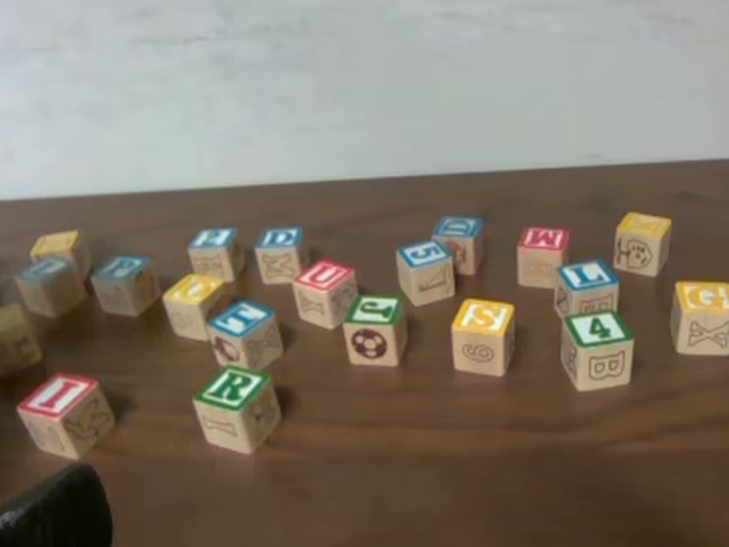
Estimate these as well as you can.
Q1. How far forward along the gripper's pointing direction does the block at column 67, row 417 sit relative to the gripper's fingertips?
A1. 195 millimeters

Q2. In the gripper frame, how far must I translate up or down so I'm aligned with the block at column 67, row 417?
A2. 129 millimeters down

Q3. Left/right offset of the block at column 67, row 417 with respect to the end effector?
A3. 182 millimeters to the left

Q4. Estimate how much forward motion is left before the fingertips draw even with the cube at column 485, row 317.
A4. 249 millimeters

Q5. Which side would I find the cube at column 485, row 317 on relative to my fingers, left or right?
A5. right

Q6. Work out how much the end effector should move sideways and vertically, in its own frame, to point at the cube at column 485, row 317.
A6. 32 millimeters to the right and 100 millimeters down

